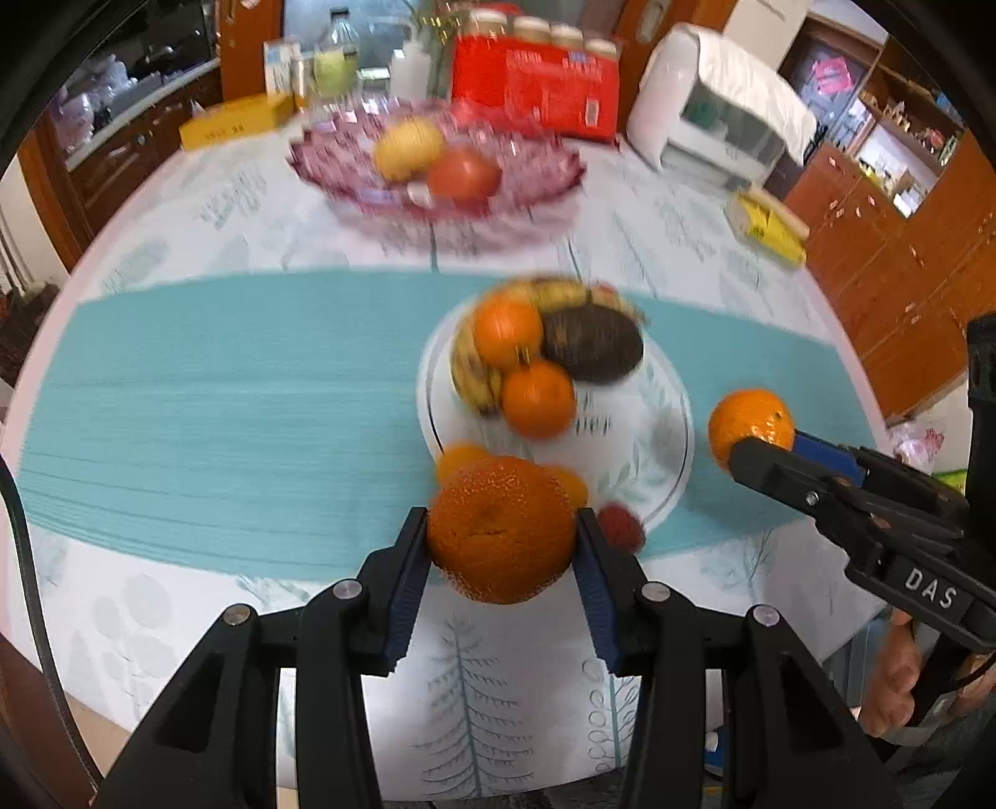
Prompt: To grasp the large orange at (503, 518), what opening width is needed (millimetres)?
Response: About 41 mm

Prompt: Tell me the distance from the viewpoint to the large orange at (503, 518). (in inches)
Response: About 3.9 in

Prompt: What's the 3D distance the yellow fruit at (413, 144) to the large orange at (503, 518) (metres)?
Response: About 0.348 m

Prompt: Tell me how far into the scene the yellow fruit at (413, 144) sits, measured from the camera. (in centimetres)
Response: About 28.3 cm

